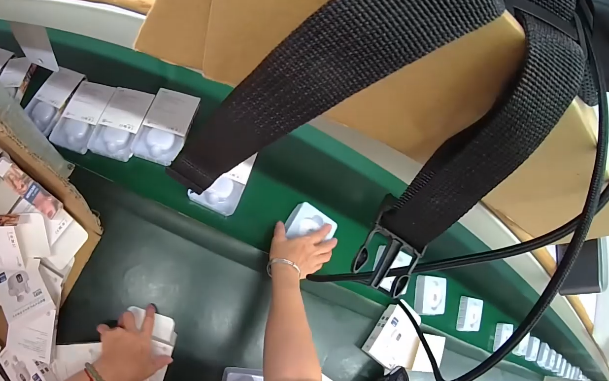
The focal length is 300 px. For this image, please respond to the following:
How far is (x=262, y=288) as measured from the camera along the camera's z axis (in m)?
0.538

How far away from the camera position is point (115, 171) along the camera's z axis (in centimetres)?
47.9

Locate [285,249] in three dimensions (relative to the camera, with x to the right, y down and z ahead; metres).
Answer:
(-0.032, 0.100, 0.507)

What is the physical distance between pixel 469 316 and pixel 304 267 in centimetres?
52.7

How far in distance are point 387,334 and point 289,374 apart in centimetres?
32.5

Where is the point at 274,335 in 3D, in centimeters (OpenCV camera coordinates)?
(-3.5, 19.3, 37.3)

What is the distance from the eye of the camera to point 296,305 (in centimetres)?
41.0

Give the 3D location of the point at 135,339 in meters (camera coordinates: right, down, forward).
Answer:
(-0.236, 0.211, 0.344)

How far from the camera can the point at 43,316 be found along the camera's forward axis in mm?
298

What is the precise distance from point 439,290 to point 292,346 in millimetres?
460

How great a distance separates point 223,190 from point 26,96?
51.2 centimetres

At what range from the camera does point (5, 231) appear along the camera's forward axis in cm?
26.6

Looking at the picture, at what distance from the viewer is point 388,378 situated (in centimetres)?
53.6

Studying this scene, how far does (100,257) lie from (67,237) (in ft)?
0.249

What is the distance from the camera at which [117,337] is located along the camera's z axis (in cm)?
32.2

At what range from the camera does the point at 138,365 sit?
314 mm

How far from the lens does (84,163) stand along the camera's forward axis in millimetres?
459
